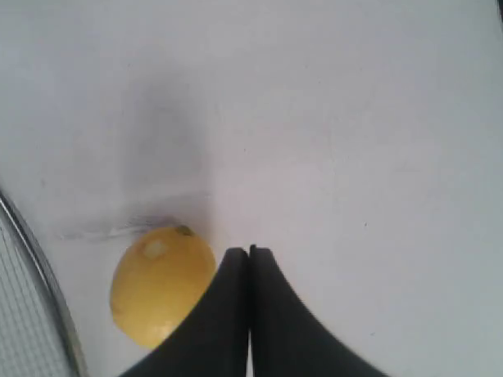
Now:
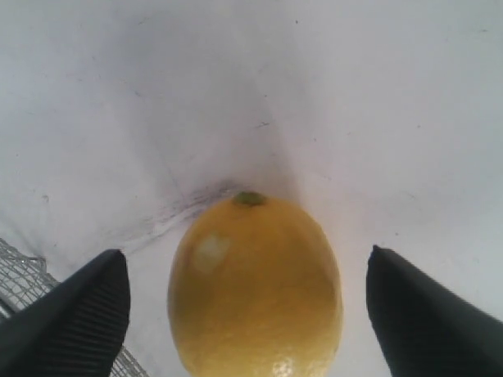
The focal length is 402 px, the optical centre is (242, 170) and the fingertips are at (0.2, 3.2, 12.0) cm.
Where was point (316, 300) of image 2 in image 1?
[199, 292]
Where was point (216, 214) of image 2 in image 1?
[163, 232]
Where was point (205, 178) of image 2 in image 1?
[158, 211]
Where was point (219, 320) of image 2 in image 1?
[148, 285]
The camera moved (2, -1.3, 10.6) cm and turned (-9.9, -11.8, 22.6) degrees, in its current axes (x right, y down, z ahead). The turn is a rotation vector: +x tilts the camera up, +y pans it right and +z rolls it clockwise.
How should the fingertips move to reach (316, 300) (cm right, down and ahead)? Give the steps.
Same point in image 1: (199, 292)
Lens distortion: small
With the camera's turn undone = (199, 292) rotated by (9.9, 11.8, -22.6) degrees = (316, 212)
Parallax in y = 212 - 300 = -88 px
Pixels from centre = 212 - 170 = 42 px
Depth = (focal length * move down - pixels from centre * move ahead) / parallax = (402 * (-1.3) - 42 * 10.6) / (-88) = (-522.6 - 445.2) / (-88) = -967.8 / (-88) = 11.0 cm
Right of the camera = (x - centre x) * depth / focal length = (316 - 242) * 11.0 / 402 = 2.0 cm
Down from the camera = (y - centre y) * depth / focal length = (300 - 170) * 11.0 / 402 = 3.6 cm
From the fingertips = (right, down, depth) - fingertips = (2.0, 3.6, 11.0) - (0.2, 3.2, 12.0) = (1.8, 0.4, -1.0) cm
Between the fingers? yes
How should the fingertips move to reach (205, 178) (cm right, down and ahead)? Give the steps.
Same point in image 1: (158, 211)
Lens distortion: small
With the camera's turn undone = (158, 211) rotated by (9.9, 11.8, -22.6) degrees = (249, 155)
Parallax in x = 249 - 205 = 44 px
Pixels from centre = 249 - 242 = 7 px
Depth = (focal length * move right - pixels from centre * move ahead) / parallax = (402 * 2 - 7 * 10.6) / 44 = (804 - 74.2) / 44 = 729.8 / 44 = 16.6 cm
Right of the camera = (x - centre x) * depth / focal length = (205 - 242) * 16.6 / 402 = -1.5 cm
Down from the camera = (y - centre y) * depth / focal length = (178 - 170) * 16.6 / 402 = 0.3 cm
From the fingertips = (right, down, depth) - fingertips = (-1.5, 0.3, 16.6) - (0.2, 3.2, 12.0) = (-1.7, -2.9, 4.6) cm
Between the fingers? no
